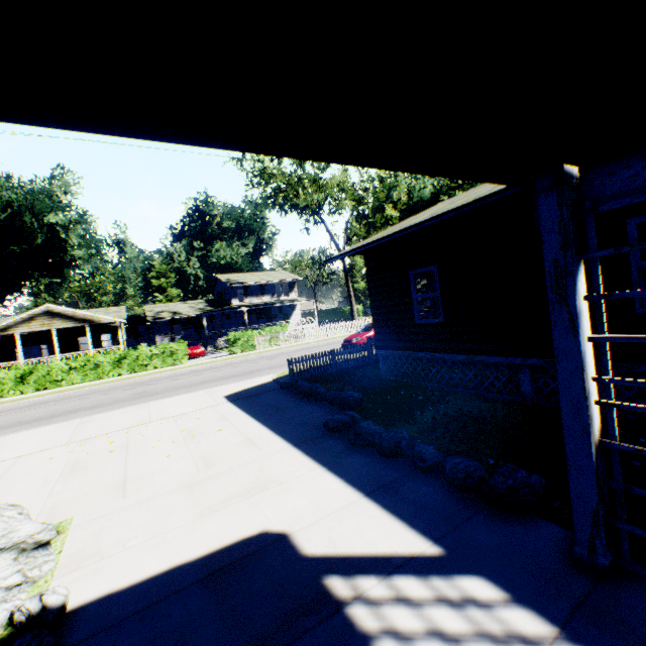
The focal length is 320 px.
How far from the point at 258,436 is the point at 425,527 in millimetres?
4687

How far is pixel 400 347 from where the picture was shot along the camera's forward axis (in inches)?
416

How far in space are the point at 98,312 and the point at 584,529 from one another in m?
45.5

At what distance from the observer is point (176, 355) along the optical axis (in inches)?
992

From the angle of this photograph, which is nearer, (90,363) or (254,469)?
(254,469)

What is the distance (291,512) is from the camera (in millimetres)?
4551

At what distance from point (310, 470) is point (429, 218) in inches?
229

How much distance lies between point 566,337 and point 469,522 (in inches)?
97.6

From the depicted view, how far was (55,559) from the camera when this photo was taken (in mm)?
4133

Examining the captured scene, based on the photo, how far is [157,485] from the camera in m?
5.93

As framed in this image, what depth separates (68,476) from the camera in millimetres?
6875

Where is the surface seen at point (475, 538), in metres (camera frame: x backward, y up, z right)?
(-3.60, -2.40, 1.70)

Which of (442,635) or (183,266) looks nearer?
(442,635)

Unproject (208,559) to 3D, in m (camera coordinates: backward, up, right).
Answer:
(-3.85, -2.82, -1.37)

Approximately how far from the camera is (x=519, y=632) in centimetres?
257

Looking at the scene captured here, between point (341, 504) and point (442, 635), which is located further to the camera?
point (341, 504)

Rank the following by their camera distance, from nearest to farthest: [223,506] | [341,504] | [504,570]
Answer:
[504,570] < [341,504] < [223,506]

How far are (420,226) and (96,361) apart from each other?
24.1 meters

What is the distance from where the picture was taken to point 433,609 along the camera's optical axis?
2.86 meters

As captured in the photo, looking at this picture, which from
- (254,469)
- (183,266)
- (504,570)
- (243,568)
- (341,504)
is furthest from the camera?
(183,266)

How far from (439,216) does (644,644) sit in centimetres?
667

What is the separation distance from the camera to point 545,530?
141 inches

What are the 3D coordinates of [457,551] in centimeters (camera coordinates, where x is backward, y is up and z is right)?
(-345, -244, 144)
